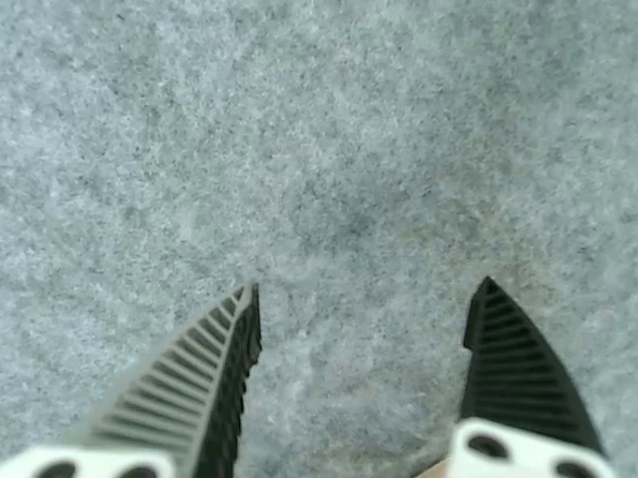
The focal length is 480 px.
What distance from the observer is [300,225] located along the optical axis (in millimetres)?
174

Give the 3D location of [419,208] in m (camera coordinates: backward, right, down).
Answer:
(-0.179, 0.037, -0.011)

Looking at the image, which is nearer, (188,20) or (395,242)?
(188,20)

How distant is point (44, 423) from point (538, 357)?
0.18 meters

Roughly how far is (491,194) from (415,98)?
4.8 centimetres

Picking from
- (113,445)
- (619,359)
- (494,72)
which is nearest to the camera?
(113,445)

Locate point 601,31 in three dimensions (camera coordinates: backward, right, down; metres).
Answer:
(-0.170, 0.098, -0.072)

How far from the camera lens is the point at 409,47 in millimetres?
161

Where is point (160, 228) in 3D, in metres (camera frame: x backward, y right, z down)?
(-0.166, -0.055, -0.004)

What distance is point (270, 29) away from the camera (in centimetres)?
15.1

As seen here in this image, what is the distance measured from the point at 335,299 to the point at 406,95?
0.08 metres

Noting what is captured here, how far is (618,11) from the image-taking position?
16.8 centimetres

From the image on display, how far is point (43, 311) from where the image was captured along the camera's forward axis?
16.8cm

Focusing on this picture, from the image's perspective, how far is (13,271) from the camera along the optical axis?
0.16 meters

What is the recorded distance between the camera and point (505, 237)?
0.19m

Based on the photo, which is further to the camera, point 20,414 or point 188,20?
point 20,414

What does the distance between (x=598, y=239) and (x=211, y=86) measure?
6.30 inches

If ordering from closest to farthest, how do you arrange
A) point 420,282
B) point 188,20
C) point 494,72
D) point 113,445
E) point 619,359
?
1. point 113,445
2. point 188,20
3. point 494,72
4. point 420,282
5. point 619,359

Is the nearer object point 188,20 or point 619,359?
point 188,20

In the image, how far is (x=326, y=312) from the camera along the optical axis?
18.6cm

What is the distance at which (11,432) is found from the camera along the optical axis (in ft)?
0.59

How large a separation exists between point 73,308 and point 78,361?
0.84 inches
